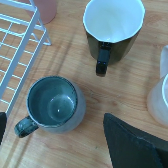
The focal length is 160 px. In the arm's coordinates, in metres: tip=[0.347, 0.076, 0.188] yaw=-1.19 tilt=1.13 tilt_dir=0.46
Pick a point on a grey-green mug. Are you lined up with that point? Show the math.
Grey-green mug: at (56, 103)
Going straight down, the gripper lands at: (69, 126)
Error right in the picture ≈ -0.035 m
Error up in the picture ≈ 0.050 m
Picture right, in the arm's axes = (cos(yaw), sin(yaw)) = (cos(-1.19), sin(-1.19)) = (0.372, -0.928)
Picture up, in the arm's axes = (-sin(yaw), cos(yaw)) = (0.928, 0.372)
Move = error right * picture right + error up * picture up = -0.035 * (0.372, -0.928) + 0.050 * (0.928, 0.372) = (0.033, 0.051) m
New position = tip + move = (0.347, 0.076) + (0.033, 0.051) = (0.380, 0.127) m
Distance to move = sqrt(0.033^2 + 0.051^2) = 0.061 m
Lined up (within 0.02 m)? 0.061 >= 0.02, so no
